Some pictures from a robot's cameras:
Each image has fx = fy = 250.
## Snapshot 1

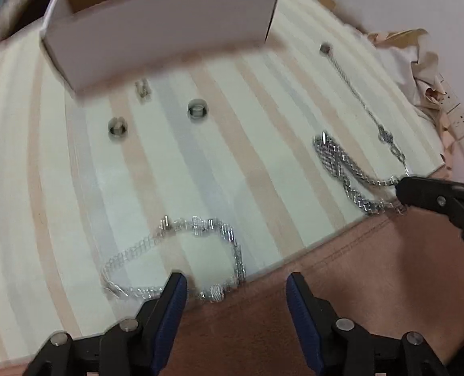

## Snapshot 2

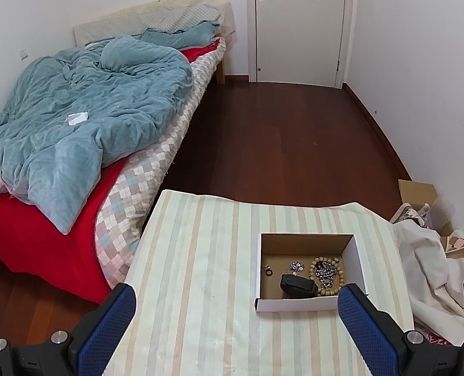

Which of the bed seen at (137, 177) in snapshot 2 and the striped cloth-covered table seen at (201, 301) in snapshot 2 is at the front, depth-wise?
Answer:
striped cloth-covered table
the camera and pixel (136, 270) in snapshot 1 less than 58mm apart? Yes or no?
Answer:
no
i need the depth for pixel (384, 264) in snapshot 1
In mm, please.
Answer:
139
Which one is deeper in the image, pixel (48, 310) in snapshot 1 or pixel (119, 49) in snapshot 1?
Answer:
pixel (119, 49) in snapshot 1
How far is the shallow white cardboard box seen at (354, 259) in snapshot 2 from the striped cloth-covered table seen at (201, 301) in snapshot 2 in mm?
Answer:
283
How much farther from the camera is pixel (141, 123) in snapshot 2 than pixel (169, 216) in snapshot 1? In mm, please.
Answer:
517
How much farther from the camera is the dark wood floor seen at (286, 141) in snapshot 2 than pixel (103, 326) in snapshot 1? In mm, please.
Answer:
1400
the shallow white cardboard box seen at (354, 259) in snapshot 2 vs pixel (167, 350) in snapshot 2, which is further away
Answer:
shallow white cardboard box seen at (354, 259) in snapshot 2
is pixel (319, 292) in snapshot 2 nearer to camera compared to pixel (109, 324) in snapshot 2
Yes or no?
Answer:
no
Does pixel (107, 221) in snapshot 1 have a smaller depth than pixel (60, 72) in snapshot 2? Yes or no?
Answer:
yes
